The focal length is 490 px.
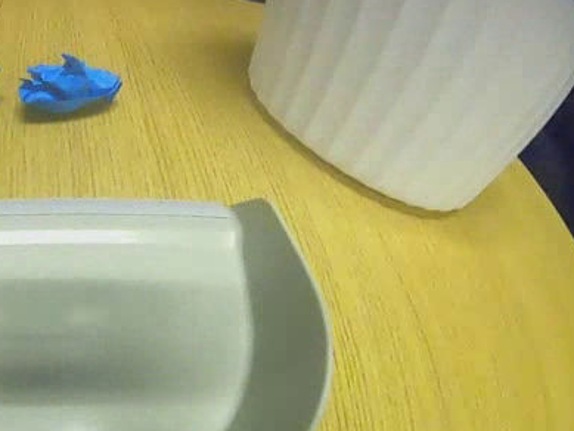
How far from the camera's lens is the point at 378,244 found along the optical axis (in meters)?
0.259

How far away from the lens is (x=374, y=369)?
19.7cm

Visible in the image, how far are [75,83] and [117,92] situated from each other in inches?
1.10

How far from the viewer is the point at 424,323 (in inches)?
9.20

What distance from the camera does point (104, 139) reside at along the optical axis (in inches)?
9.01

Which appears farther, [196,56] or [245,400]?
[196,56]

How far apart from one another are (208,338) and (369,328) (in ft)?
0.283

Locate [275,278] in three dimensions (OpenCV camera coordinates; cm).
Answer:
(-0.5, 2.6, 17.4)

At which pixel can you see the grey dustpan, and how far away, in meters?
(27, 353), 0.127 meters

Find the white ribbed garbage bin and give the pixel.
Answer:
[410, 28]

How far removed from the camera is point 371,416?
0.591 feet

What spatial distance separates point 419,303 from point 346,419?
92 millimetres

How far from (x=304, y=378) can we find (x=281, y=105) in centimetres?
19.6

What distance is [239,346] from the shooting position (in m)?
0.161

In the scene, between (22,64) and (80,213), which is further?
(22,64)

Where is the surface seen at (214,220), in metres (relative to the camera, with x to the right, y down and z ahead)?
(-0.029, 0.003, 0.192)

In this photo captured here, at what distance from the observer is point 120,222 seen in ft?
0.564

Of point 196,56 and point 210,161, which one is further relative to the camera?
point 196,56

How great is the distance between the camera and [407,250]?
0.269 metres
